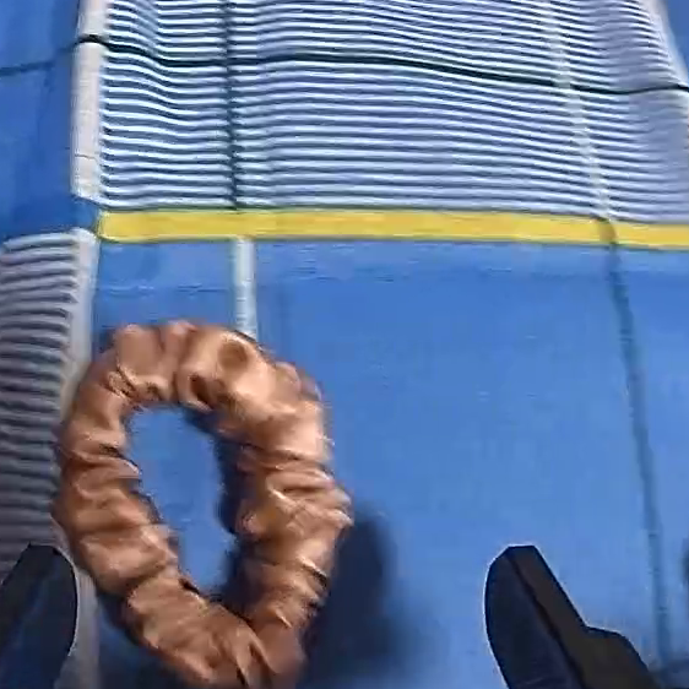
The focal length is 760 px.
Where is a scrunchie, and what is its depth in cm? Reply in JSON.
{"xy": [210, 369], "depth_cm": 14.1}
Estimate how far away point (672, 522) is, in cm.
16.1
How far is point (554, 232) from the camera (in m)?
0.18
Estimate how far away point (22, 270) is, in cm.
15.4
